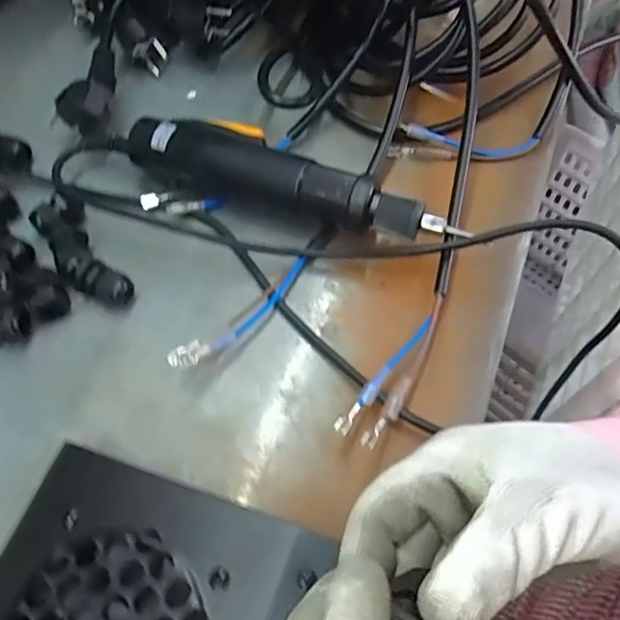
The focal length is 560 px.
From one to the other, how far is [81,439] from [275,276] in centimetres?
16.4

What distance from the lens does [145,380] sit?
1.115 feet

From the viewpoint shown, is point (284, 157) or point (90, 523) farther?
point (284, 157)

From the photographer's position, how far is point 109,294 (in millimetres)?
351

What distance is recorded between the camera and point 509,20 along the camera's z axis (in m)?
0.40

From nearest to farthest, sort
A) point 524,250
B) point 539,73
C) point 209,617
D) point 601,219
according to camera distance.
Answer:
point 209,617
point 524,250
point 539,73
point 601,219

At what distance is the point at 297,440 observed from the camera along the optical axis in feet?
1.05

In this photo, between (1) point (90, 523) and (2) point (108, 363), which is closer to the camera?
(1) point (90, 523)

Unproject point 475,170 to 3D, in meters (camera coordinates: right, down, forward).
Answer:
(0.125, -0.105, 0.422)

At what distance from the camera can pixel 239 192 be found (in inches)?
14.98

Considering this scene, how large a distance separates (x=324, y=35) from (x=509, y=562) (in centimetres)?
44.0

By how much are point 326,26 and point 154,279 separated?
273mm

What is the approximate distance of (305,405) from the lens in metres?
0.33

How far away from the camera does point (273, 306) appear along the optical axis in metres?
0.36

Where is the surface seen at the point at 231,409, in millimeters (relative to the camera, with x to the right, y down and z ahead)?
(-46, 59, 329)

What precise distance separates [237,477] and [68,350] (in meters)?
0.14

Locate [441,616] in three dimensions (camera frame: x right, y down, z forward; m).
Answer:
(0.039, 0.090, 0.163)

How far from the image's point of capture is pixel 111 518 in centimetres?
27.2

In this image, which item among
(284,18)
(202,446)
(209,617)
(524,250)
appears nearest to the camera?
(209,617)

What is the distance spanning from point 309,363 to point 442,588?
7.27 inches

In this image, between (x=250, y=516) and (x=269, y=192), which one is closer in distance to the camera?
(x=250, y=516)

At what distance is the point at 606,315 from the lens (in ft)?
1.92

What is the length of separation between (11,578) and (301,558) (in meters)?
0.14
